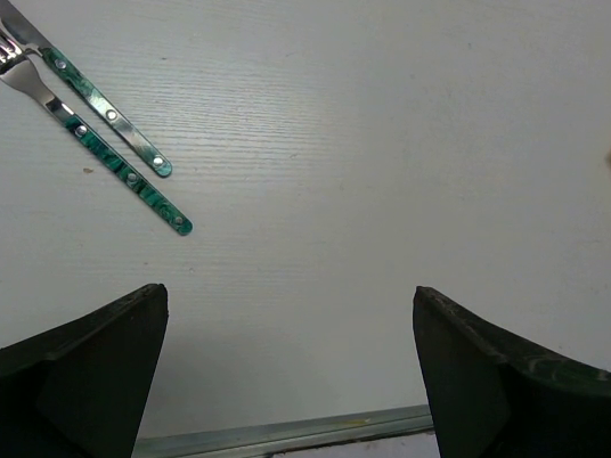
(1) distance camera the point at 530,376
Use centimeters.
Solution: 7.3 cm.
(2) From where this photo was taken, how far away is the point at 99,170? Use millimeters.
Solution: 328 mm.
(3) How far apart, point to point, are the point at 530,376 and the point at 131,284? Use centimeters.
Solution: 31.4 cm.
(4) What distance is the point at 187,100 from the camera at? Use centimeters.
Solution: 34.7 cm.
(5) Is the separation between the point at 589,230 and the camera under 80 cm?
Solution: Yep.
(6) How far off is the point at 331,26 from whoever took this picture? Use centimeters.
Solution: 38.1 cm.
